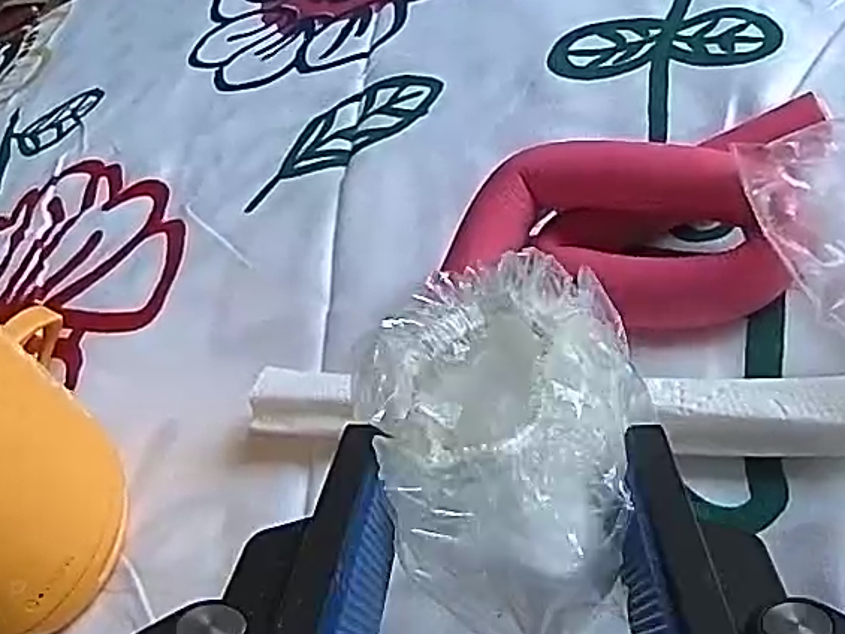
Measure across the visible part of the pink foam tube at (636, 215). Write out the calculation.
Real span ≈ 4.1 cm
Endpoints: (622, 142), (659, 333)
Span in the image = √((659 - 622)² + (333 - 142)²) = 195 px
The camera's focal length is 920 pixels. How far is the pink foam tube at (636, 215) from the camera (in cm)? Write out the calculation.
Depth = focal length × real span / span in the image = 920 × 4.1 / 195 = 19.3 cm
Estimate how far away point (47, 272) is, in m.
0.303
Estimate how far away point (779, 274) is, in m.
0.178
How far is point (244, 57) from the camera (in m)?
0.362
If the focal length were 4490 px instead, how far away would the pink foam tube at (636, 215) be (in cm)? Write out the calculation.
Depth = focal length × real span / span in the image = 4490 × 4.1 / 195 = 94.4 cm
